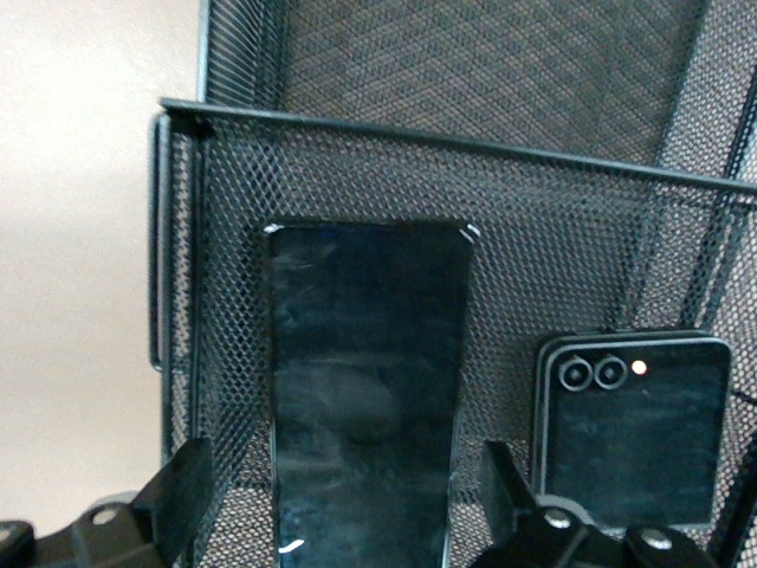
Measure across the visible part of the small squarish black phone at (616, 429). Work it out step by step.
Physical span ≈ 7.5 cm
Edges: (533, 423), (721, 438)
Apparent span = sqrt((721 - 533)^2 + (438 - 423)^2) = 189 px
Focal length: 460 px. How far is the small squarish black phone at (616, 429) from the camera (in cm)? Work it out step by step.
Distance = focal length * physical span / apparent span = 460 * 7.5 / 189 = 18.3 cm
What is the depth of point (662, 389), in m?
0.174
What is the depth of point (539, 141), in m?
0.283
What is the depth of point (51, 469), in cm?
31.5
